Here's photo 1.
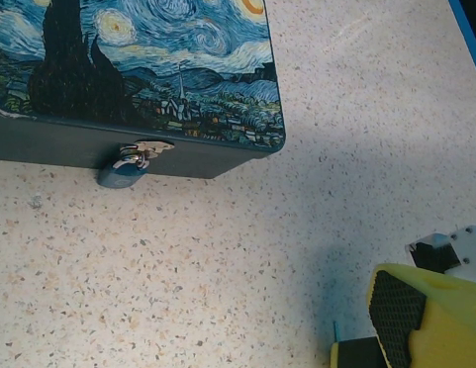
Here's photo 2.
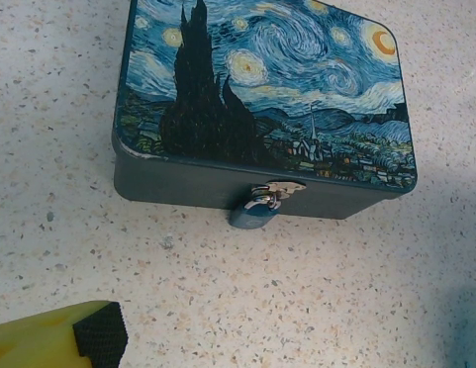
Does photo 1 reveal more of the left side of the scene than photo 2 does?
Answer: no
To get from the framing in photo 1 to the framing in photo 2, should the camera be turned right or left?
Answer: left
